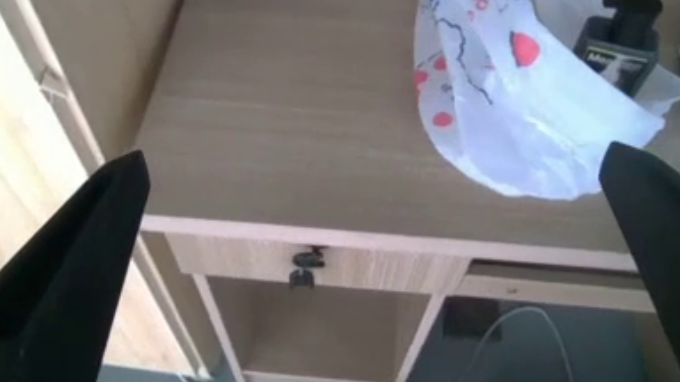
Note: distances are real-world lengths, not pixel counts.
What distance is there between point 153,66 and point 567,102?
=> Around 382 mm, point to point.
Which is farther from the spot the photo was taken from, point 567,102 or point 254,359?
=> Point 254,359.
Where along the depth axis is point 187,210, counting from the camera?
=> The camera is 471 mm from point 187,210.
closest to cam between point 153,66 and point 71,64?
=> Point 71,64 sits closer.
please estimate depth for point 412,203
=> Close to 485 mm.
